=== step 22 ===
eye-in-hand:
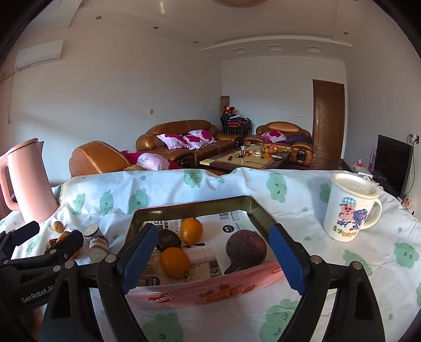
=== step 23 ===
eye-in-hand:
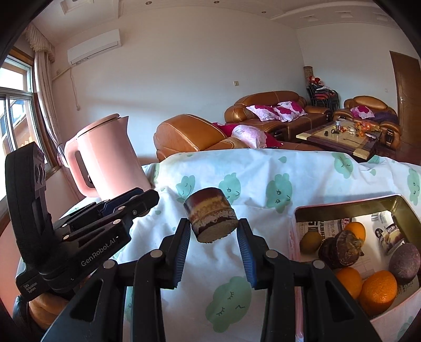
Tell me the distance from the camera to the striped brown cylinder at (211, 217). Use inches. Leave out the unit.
4.0
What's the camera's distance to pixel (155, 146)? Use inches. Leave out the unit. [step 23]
78.2
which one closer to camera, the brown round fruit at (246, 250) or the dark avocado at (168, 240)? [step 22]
brown round fruit
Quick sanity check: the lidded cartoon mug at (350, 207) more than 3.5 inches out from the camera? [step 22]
Yes
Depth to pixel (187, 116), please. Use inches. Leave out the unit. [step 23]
51.4
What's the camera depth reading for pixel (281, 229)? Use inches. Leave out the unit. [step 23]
8.0
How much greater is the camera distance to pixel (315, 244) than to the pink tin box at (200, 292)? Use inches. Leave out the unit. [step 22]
3.1
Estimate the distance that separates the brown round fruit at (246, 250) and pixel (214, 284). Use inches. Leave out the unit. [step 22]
2.1
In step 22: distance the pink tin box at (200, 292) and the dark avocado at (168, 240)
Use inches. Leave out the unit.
3.9
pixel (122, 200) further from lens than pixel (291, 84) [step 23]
No
